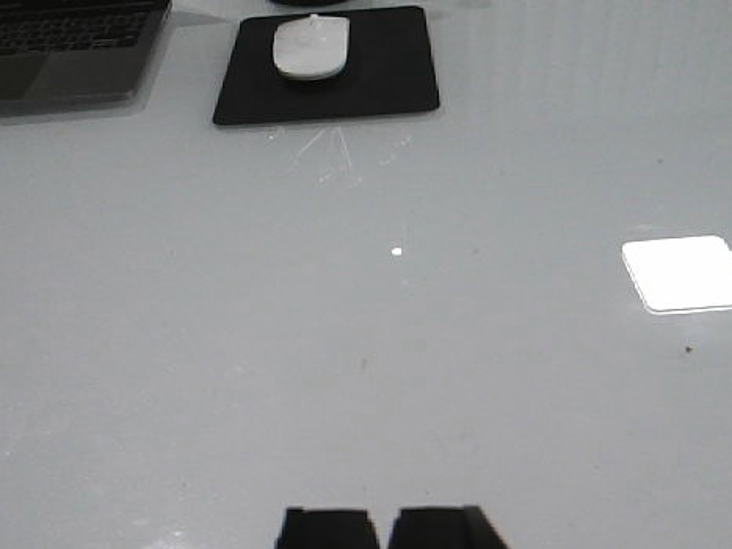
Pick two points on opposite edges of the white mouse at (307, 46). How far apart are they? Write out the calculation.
Physical size ≈ 5.9 cm
Opposite edges: (273, 45), (346, 49)
Size in the image = √((346 − 273)² + (49 − 45)²) = 73 px
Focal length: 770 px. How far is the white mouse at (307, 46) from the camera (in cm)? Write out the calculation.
Distance = focal length × physical size ÷ size in the image = 770 × 5.9 ÷ 73 = 62.2 cm
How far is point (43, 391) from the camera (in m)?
0.367
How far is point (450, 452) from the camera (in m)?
0.324
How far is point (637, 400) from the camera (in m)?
0.339
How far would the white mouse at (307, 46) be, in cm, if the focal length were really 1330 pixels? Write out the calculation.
Distance = focal length × physical size ÷ size in the image = 1330 × 5.9 ÷ 73 = 107.5 cm
